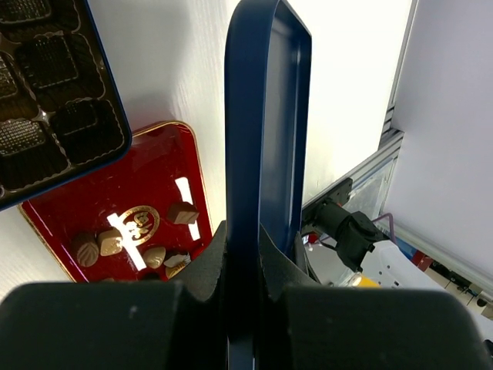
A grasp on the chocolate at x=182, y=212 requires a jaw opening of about 3.7 centimeters.
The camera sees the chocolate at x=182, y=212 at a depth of 36.4 centimeters.
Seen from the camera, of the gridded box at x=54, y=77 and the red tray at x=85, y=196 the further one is the red tray.
